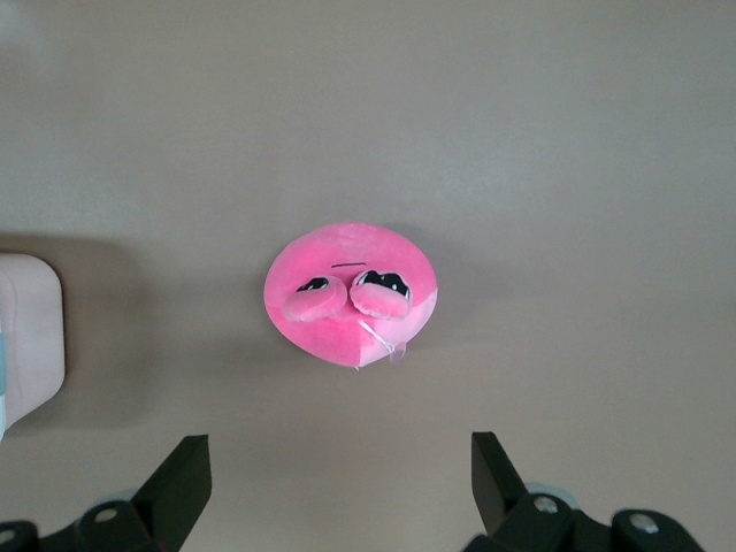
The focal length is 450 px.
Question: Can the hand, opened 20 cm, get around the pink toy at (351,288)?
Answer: Yes.

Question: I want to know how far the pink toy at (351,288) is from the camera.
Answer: ~40.6 cm.

